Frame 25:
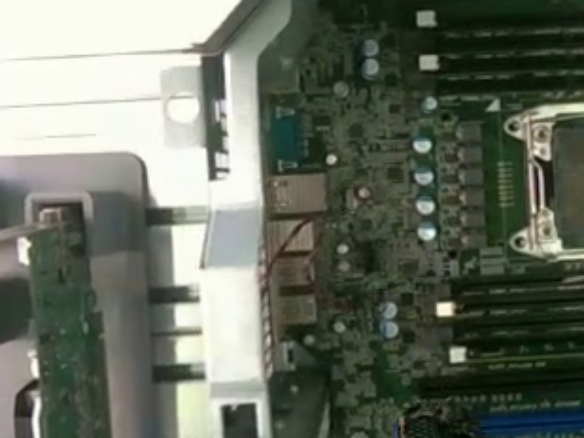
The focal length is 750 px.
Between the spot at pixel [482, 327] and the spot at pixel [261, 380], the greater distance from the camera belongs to the spot at pixel [482, 327].
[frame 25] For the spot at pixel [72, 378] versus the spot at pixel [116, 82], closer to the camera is the spot at pixel [72, 378].
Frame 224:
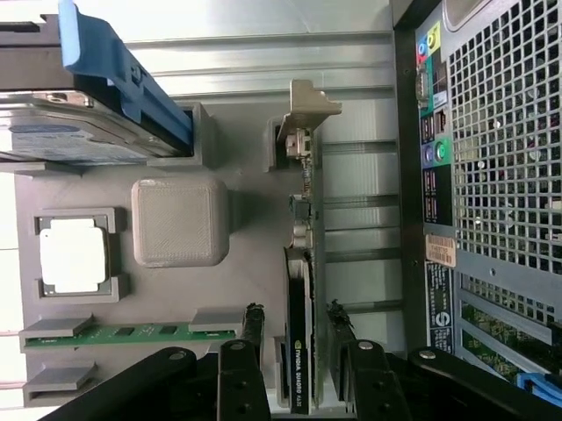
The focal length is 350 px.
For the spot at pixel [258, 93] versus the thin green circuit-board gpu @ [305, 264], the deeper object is the spot at pixel [258, 93].
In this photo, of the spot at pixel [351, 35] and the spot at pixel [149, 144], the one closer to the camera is the spot at pixel [149, 144].
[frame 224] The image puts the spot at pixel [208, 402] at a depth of 10 centimeters.
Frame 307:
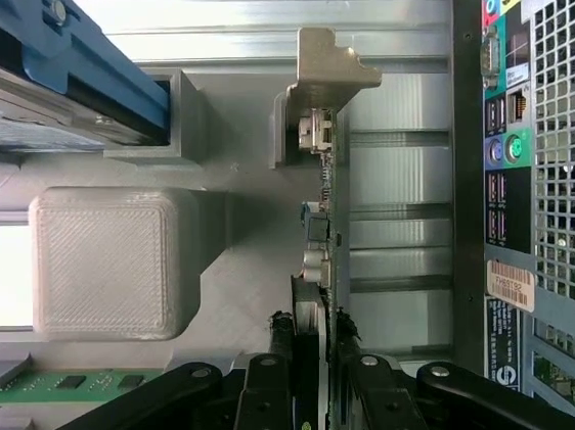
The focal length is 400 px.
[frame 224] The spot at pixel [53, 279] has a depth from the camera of 23 centimeters.
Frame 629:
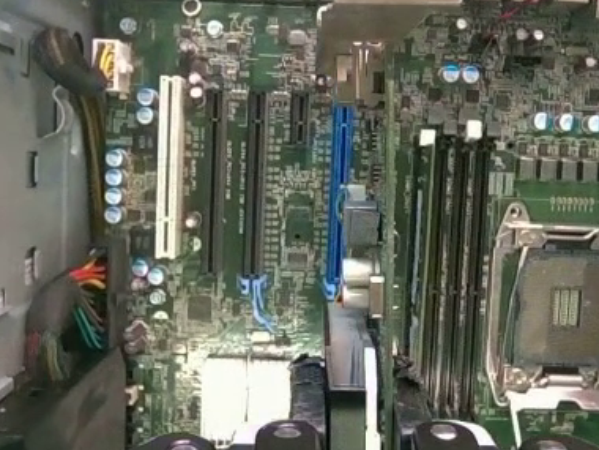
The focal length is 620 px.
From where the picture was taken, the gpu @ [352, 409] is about 13 centimeters away.
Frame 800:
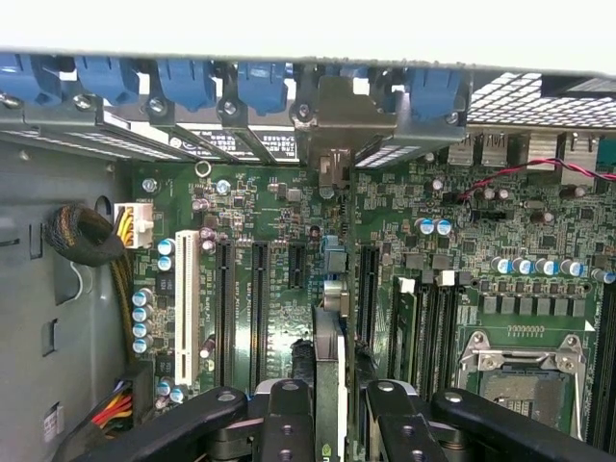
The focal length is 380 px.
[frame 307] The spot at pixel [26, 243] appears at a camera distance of 20 centimeters.
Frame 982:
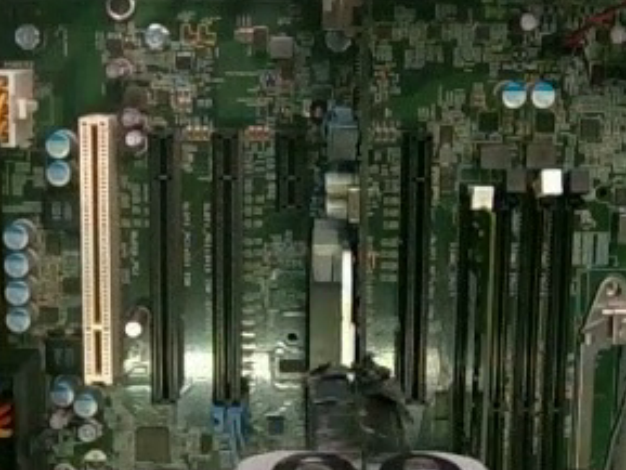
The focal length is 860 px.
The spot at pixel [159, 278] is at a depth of 28 centimeters.
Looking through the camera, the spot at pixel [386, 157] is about 28 centimeters away.
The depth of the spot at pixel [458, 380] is 29 centimeters.
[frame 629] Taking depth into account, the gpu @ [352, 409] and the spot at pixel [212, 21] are 22 centimeters apart.
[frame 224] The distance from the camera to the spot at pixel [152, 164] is 21 centimeters.
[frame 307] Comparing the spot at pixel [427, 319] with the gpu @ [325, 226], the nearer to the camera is the gpu @ [325, 226].
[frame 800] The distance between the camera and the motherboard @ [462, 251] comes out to 22 centimeters.
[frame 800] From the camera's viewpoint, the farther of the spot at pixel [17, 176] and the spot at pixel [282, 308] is the spot at pixel [282, 308].
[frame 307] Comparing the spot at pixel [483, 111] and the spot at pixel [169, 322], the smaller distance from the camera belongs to the spot at pixel [169, 322].
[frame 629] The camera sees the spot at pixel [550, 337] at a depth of 31 centimeters.
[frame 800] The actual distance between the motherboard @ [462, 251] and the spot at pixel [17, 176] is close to 21 centimeters.
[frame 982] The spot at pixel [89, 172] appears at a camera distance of 26 centimeters.
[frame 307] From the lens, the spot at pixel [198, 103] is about 20 centimeters away.
